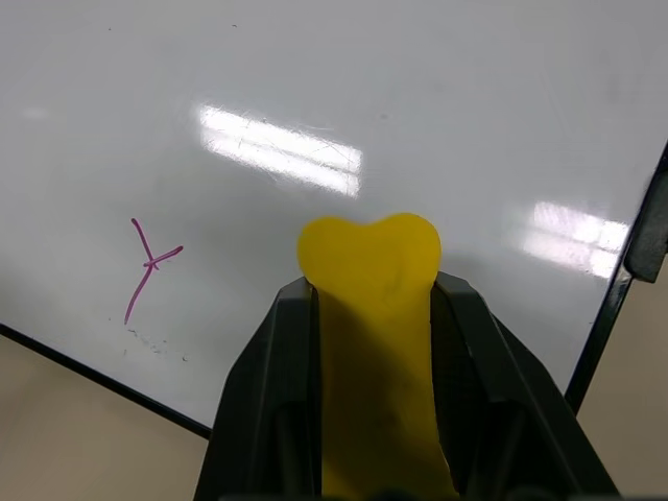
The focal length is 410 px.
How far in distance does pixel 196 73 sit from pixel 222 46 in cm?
1.3

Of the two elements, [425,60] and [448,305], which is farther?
[425,60]

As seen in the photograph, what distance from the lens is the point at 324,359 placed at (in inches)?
3.53

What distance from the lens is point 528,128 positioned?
11.9cm

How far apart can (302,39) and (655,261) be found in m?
0.124

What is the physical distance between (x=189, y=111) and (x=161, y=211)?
38mm

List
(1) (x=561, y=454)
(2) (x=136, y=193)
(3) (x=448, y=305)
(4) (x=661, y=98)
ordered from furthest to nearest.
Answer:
(2) (x=136, y=193), (4) (x=661, y=98), (3) (x=448, y=305), (1) (x=561, y=454)

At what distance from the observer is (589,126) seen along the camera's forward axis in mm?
115

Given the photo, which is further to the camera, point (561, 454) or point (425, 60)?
point (425, 60)

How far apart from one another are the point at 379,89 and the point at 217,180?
0.065 m

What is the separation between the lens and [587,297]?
11.5cm

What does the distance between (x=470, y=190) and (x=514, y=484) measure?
84mm

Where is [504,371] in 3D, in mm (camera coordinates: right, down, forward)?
(28, 19, 65)

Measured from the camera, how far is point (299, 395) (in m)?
0.062

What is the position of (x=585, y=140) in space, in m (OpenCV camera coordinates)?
(0.072, -0.031, 0.115)

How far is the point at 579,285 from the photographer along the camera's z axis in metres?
0.116

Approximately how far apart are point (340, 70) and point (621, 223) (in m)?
0.095

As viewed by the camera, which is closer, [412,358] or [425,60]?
[412,358]

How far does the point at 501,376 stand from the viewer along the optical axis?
0.065 m

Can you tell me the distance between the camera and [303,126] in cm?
13.8

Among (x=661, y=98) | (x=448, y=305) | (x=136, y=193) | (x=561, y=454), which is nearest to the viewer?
(x=561, y=454)

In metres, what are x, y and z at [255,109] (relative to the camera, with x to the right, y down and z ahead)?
(-0.025, -0.049, 0.142)

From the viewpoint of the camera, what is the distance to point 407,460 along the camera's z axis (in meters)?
0.086
